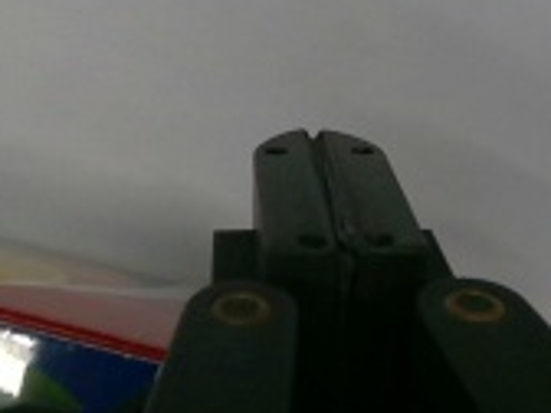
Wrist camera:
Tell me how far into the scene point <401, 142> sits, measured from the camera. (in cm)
about 14.7 cm
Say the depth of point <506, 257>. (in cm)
about 14.9 cm
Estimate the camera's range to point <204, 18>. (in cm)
about 14.2 cm
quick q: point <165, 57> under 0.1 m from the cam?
nope
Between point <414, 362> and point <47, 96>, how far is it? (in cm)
about 9.6 cm
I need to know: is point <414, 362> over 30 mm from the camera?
yep
